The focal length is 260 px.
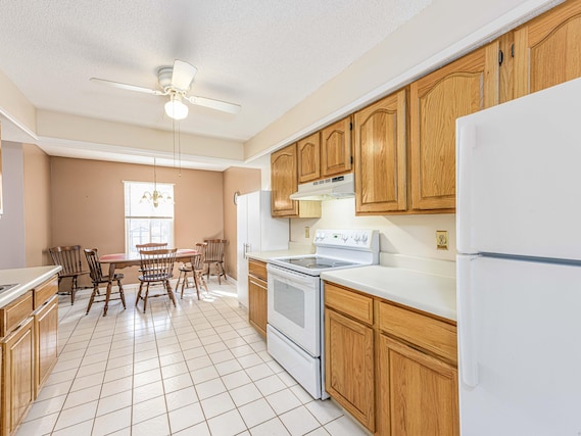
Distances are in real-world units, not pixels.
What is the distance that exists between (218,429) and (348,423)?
0.82 metres

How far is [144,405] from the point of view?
5.85 ft

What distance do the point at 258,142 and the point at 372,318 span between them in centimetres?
265

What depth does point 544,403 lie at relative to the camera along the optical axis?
74 centimetres

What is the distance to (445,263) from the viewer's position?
1.69m

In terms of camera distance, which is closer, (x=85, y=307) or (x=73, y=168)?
(x=85, y=307)

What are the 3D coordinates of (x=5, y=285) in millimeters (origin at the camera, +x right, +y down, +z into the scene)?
(-1783, 420, 1591)

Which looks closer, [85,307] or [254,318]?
[254,318]

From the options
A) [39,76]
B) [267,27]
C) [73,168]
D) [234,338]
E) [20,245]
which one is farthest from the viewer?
[73,168]

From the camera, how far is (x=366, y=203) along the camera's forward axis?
75.4 inches

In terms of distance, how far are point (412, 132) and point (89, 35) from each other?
211 cm

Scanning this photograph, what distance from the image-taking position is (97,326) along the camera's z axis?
314cm

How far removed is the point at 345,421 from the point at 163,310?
2.97 meters

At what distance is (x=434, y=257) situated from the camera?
5.81 feet

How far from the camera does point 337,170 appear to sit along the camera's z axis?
7.16ft

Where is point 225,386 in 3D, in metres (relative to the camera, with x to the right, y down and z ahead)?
(-0.51, 1.30, 1.99)

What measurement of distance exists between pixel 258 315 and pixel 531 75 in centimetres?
268

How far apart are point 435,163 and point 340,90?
1.06 meters

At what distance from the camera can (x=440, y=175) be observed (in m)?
1.43

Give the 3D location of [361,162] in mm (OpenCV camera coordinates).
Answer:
(538, -417, 1955)

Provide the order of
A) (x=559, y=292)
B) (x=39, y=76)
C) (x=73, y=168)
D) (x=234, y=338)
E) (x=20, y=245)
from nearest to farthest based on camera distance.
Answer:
1. (x=559, y=292)
2. (x=39, y=76)
3. (x=234, y=338)
4. (x=20, y=245)
5. (x=73, y=168)

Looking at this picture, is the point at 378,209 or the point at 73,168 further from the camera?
the point at 73,168

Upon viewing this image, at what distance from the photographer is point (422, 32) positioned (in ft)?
4.93
